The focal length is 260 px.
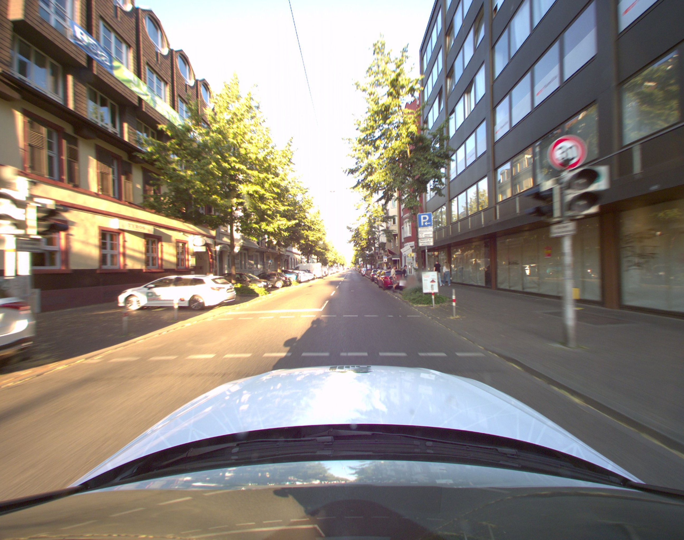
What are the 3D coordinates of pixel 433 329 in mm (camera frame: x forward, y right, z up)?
(6567, 2228, -1551)

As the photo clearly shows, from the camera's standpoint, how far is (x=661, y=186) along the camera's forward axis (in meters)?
5.07

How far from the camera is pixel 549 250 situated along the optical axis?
382 inches

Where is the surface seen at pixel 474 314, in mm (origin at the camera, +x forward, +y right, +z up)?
(7977, 3995, -1422)

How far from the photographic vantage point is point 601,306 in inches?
305

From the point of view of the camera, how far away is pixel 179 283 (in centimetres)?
1069

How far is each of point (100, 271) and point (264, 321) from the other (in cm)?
1075

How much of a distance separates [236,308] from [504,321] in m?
10.1

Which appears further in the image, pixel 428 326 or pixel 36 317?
pixel 428 326

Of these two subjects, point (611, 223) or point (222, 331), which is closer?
point (222, 331)

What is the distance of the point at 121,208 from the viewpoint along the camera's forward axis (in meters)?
13.8

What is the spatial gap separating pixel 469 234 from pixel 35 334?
15.0 metres

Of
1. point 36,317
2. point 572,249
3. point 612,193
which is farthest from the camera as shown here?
point 572,249

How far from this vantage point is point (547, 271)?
9.93 meters

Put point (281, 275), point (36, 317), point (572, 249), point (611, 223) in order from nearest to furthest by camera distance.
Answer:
point (36, 317) < point (611, 223) < point (572, 249) < point (281, 275)

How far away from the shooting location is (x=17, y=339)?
3.91 metres

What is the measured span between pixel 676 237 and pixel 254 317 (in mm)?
11369

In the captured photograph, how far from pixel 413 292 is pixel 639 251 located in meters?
7.54

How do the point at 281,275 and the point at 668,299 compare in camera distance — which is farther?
the point at 281,275

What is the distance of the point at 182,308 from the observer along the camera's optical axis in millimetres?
10855

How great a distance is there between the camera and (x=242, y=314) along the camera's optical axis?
9403 mm

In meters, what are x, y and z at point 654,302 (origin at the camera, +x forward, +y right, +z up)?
(6.39, 7.69, -0.83)

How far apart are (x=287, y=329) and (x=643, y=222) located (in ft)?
31.5
